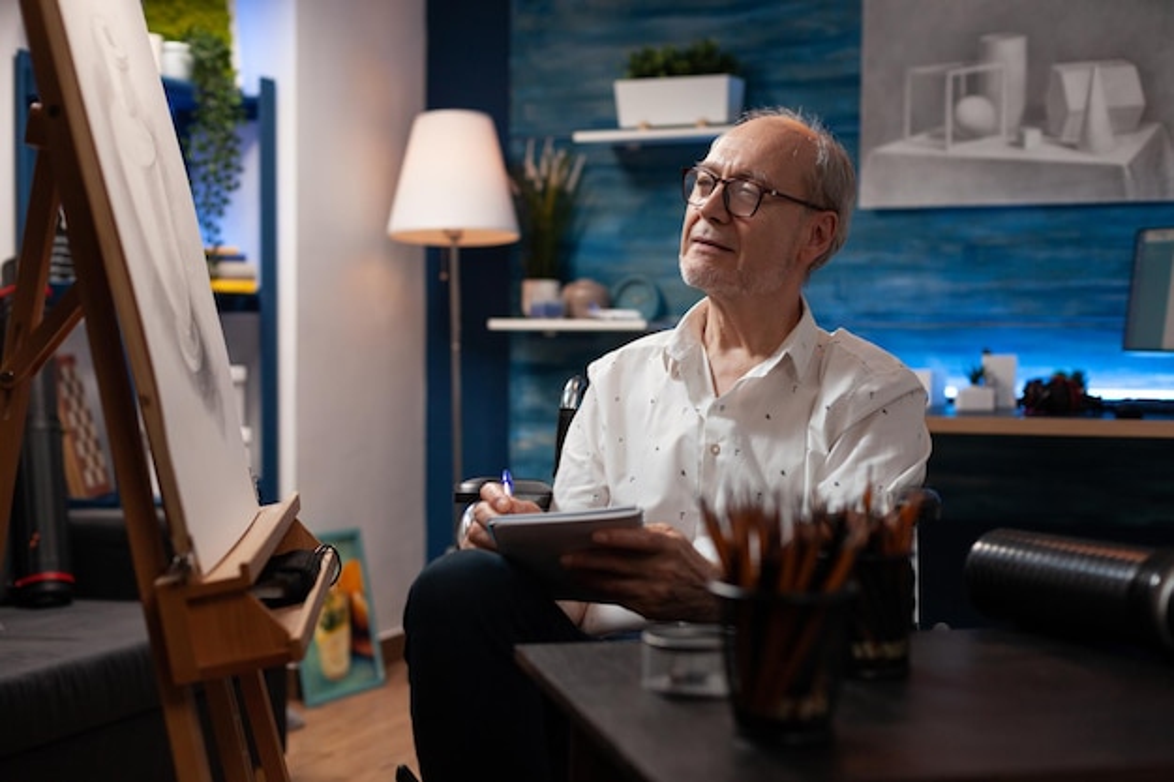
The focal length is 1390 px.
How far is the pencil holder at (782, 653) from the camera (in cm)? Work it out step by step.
Edges: (782, 595), (782, 746)
Physical size ≈ 11.2 cm
Apparent size = 746 - 595 = 151 px
Depth = focal length × physical size / apparent size = 1390 × 11.2 / 151 = 103.1 cm
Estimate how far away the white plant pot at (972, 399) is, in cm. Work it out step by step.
Edges: (954, 399), (995, 399)
Physical size ≈ 10.5 cm
Apparent size = 995 - 954 = 41 px
Depth = focal length × physical size / apparent size = 1390 × 10.5 / 41 = 356.0 cm
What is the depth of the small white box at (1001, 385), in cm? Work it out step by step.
Edges: (999, 353), (999, 411)
Physical size ≈ 15.3 cm
Apparent size = 411 - 353 = 58 px
Depth = focal length × physical size / apparent size = 1390 × 15.3 / 58 = 366.7 cm
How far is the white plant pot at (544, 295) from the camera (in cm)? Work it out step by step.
Edges: (520, 300), (562, 300)
Physical size ≈ 12.6 cm
Apparent size = 562 - 520 = 42 px
Depth = focal length × physical size / apparent size = 1390 × 12.6 / 42 = 417.0 cm
